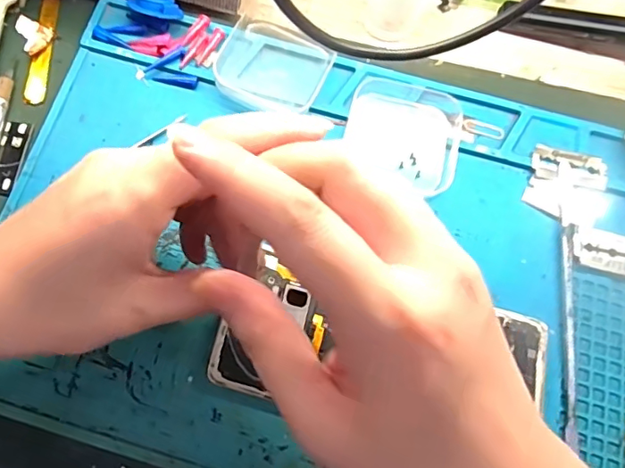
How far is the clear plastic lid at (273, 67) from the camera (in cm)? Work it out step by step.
Opposite edges: (222, 45), (317, 95)
Physical span ≈ 6.6 cm
Span in pixels = √((317 − 222)² + (95 − 45)²) = 107 px
Focal length ≈ 520 px
Depth = focal length × physical span / span in pixels = 520 × 6.6 / 107 = 32.1 cm
